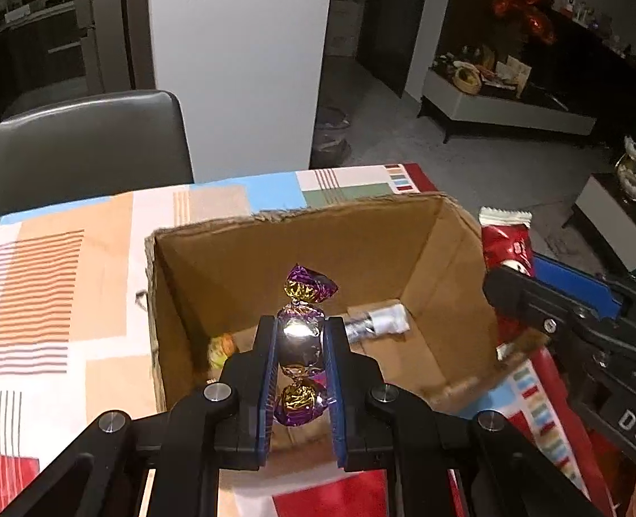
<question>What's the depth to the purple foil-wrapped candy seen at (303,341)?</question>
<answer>0.110 m</answer>
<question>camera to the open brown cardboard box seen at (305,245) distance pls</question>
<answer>0.253 m</answer>
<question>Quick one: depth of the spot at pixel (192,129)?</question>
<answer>1.156 m</answer>
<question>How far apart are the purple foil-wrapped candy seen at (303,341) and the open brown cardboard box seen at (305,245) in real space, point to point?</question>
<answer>0.147 m</answer>
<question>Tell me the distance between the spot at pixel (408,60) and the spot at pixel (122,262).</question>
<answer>2.614 m</answer>
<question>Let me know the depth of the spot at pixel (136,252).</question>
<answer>0.369 m</answer>
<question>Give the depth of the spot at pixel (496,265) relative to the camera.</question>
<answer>0.134 m</answer>
